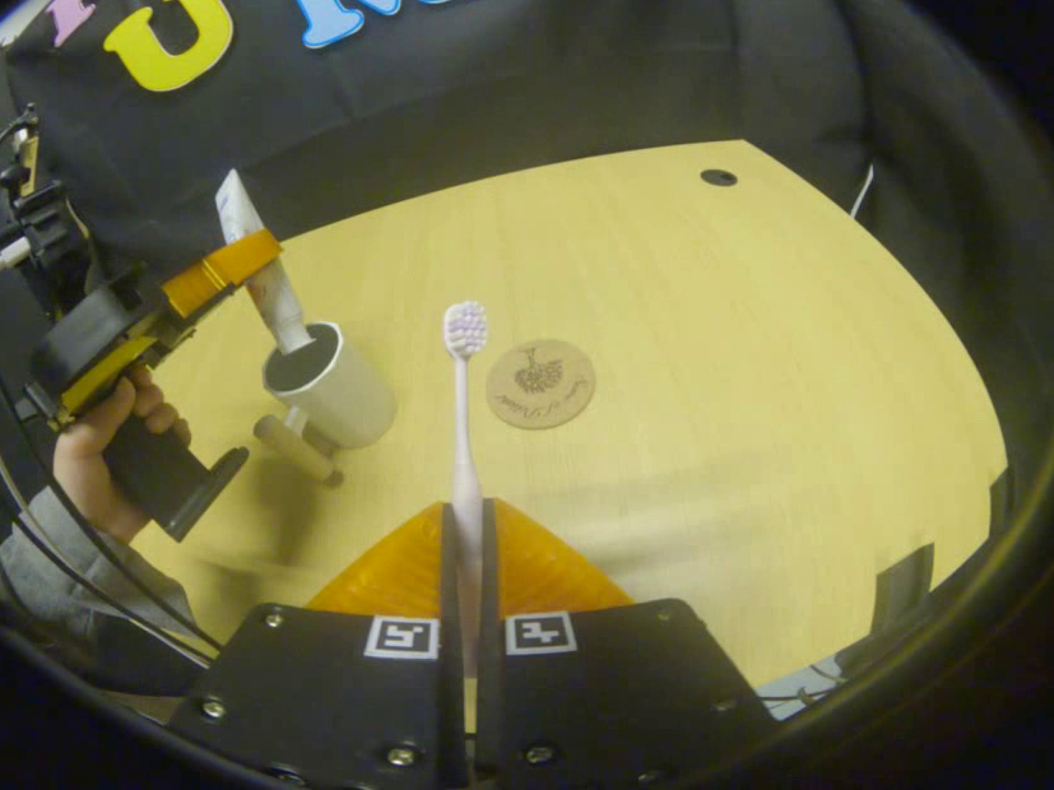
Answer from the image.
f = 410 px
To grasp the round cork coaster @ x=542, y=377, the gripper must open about 0.091 metres.
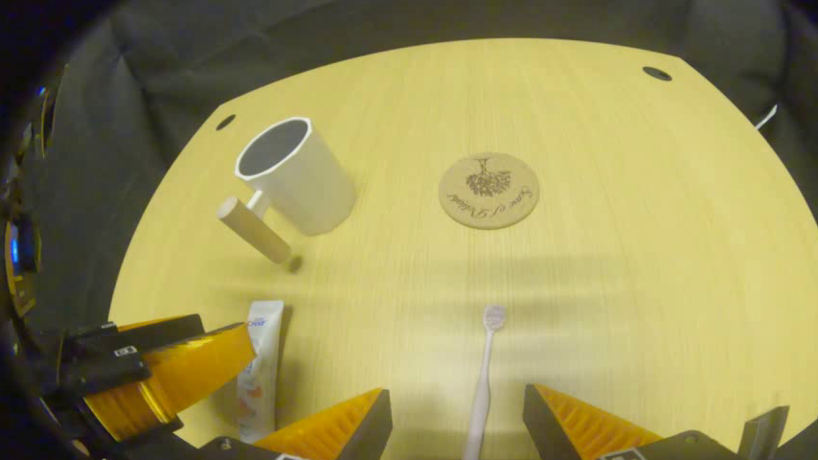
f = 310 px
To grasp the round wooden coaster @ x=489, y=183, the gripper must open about 0.094 metres.
